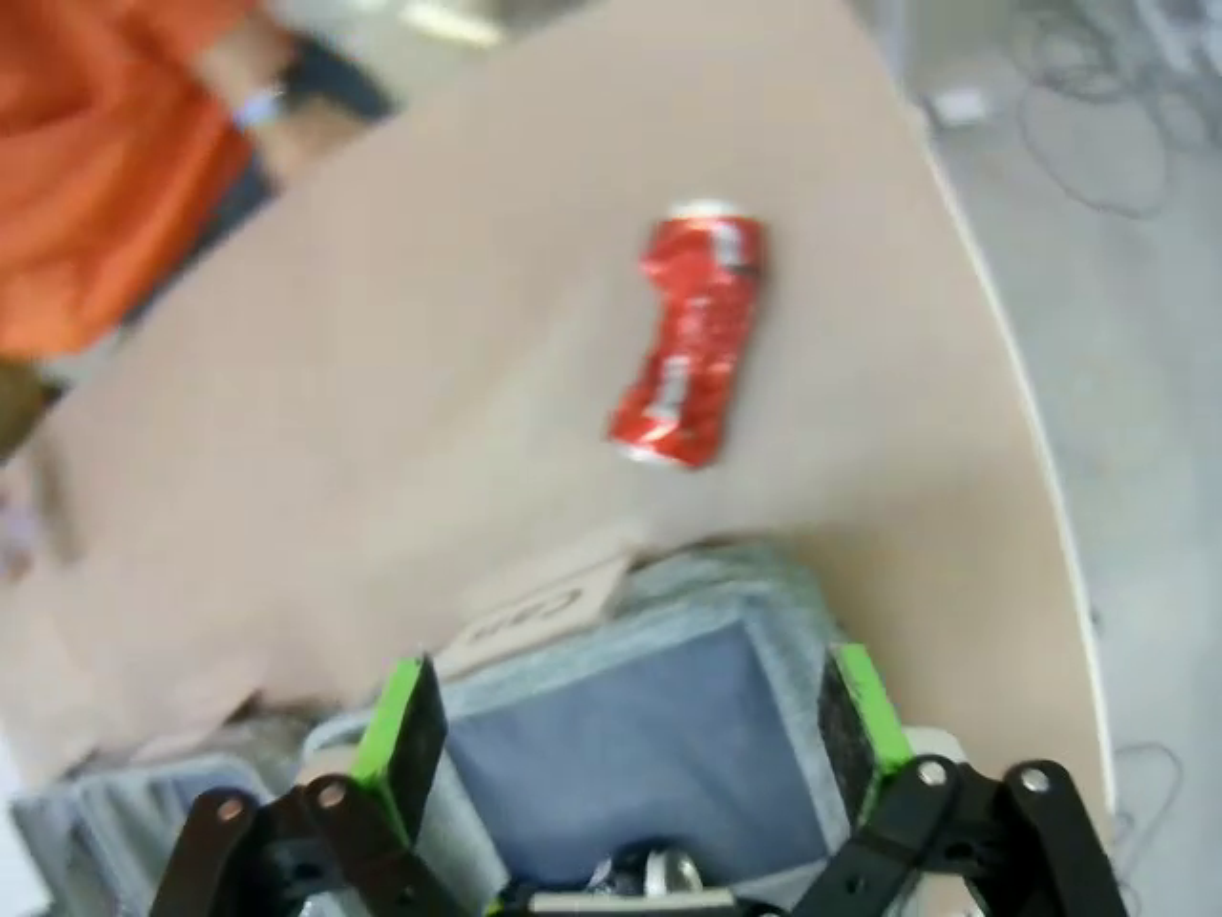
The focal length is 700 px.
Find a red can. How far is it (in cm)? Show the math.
Pixel: (684, 358)
Opposite edges: (664, 463), (716, 204)
Span in pixels = √((716 - 664)² + (463 - 204)²) = 264 px
True span ≈ 12.5 cm
Depth = focal length · true span / span in pixels = 700 · 12.5 / 264 = 33.1 cm
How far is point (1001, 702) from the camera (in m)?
0.313
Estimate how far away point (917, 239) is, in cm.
32.0
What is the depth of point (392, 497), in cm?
42.2
